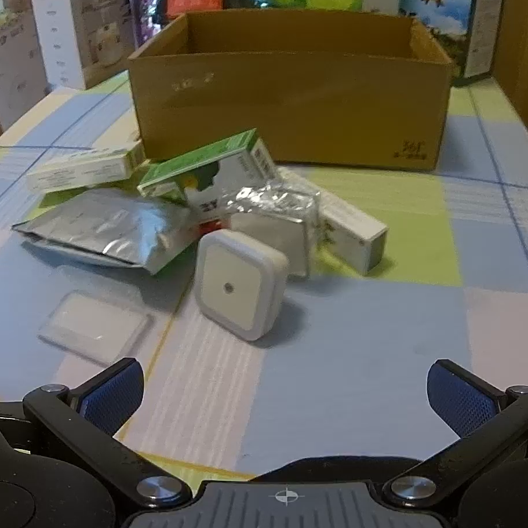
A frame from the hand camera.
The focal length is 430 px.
Which is further into the scene, the green carton or the open cardboard box @ (x=293, y=101)?
the open cardboard box
what depth is the silver foil pouch at
In inches, please.
12.5 inches
need width of the white square night light
In inches, please.
2.7 inches
From the camera's point of view, which is nearer: the long white box @ (x=84, y=168) or the white square night light?
the white square night light
